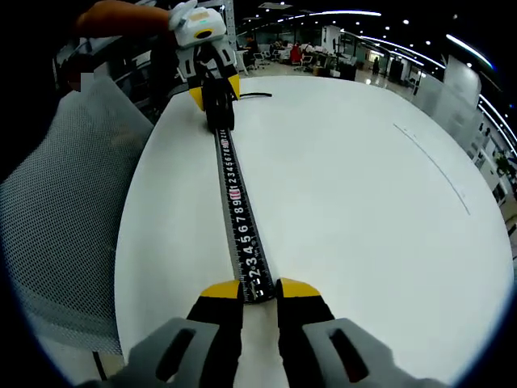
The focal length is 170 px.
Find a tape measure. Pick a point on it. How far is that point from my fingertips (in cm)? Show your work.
Where the fingertips would meet: pixel (265, 278), depth ≈ 12.5 cm
Tape measure: pixel (246, 250), depth ≈ 13.0 cm
Forward = object depth − fingertip depth = 13.0 − 12.5 = 0.5 cm
Right of the fingertips ≈ -1.5 cm
Down from the fingertips ≈ -2.2 cm
Straight-line distance = √(forward² + right² + down²) = √(0.5² + (-1.5)² + (-2.2)²) = 2.7 cm
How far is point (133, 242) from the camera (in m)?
0.15
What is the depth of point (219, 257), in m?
0.14
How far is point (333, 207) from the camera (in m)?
0.17
